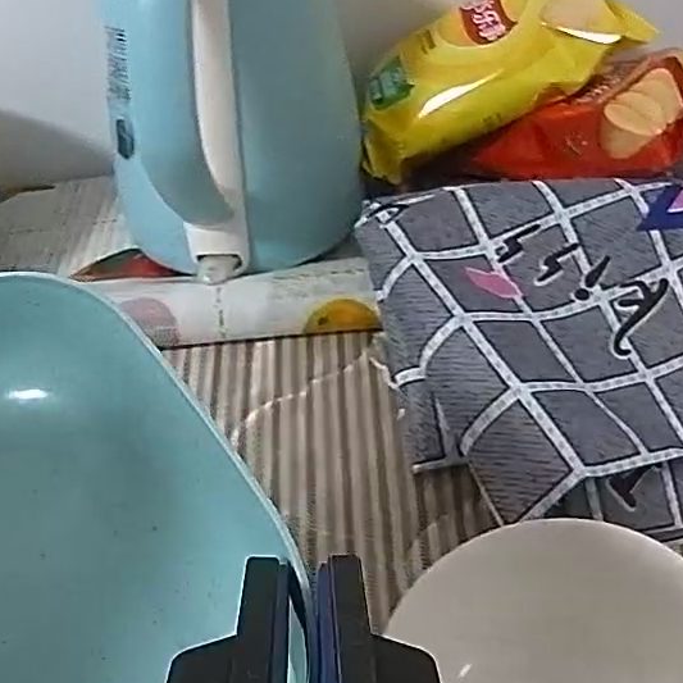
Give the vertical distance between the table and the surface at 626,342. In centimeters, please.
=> 4.2 cm
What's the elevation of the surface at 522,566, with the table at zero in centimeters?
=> 4.8 cm
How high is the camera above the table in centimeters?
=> 28.4 cm
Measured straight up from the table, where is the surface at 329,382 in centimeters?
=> 0.0 cm
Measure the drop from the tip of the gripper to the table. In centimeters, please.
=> 16.6 cm
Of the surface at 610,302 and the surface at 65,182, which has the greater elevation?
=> the surface at 610,302
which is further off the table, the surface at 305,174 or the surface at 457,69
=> the surface at 457,69
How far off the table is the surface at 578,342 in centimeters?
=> 4.5 cm
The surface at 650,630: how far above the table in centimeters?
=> 3.7 cm
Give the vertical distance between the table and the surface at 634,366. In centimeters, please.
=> 3.9 cm
